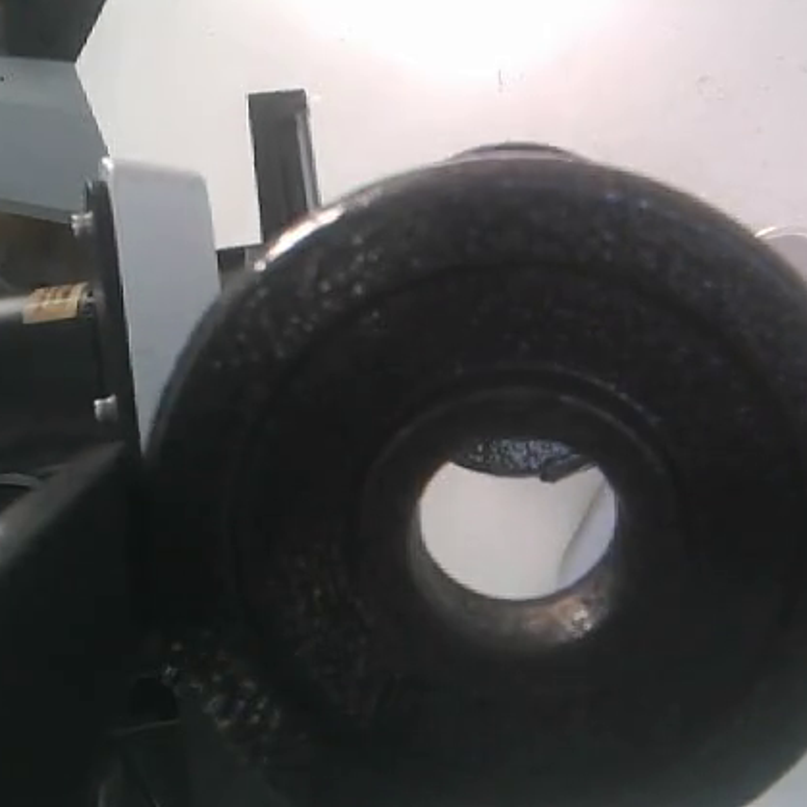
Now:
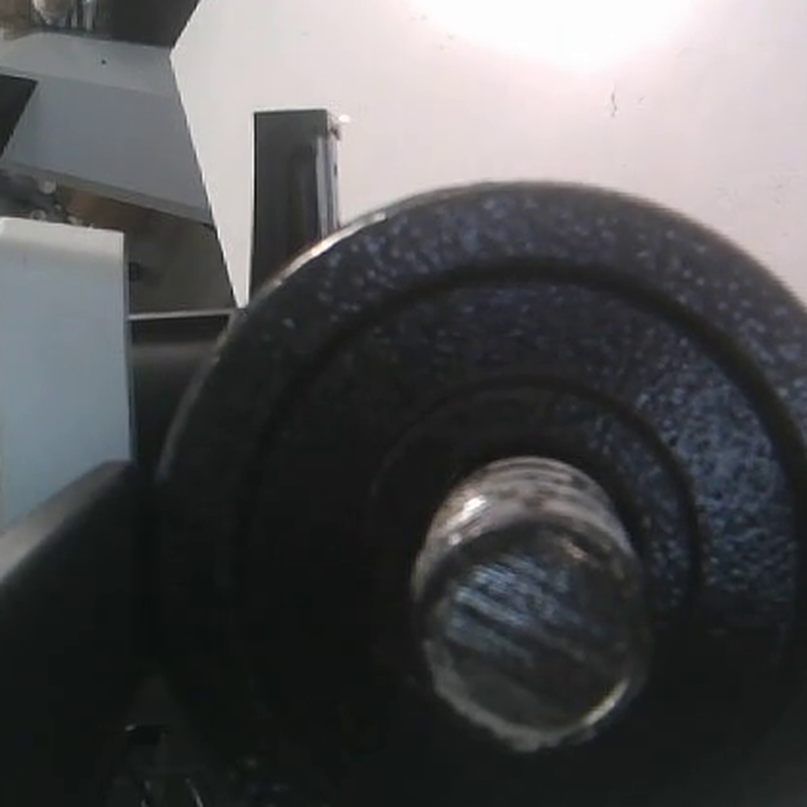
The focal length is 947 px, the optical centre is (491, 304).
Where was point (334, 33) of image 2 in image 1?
[239, 33]
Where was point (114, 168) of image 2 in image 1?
[19, 183]
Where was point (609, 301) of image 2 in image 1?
moved
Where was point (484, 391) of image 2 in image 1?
moved
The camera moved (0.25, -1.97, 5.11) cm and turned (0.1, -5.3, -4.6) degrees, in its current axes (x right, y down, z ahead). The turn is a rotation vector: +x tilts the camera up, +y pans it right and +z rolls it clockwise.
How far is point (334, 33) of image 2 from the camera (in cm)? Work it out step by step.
In image 1: (239, 33)
Lens distortion: small
With the camera's turn undone = (239, 33) rotated by (-0.1, 5.3, 4.6) degrees = (353, 24)
Shift in x = 353 - 334 = 19 px
Pixels from centre = 353 - 491 = -138 px
Depth = (focal length * move right - pixels from centre * move ahead) / shift = (947 * 0.25 - (-138) * 5.11) / 19 = (236.75 - (-705.18)) / 19 = 941.93 / 19 = 49.6 cm
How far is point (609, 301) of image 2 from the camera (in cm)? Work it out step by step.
In image 1: it moved, so can't triangulate
Estimated depth: about 9.7 cm
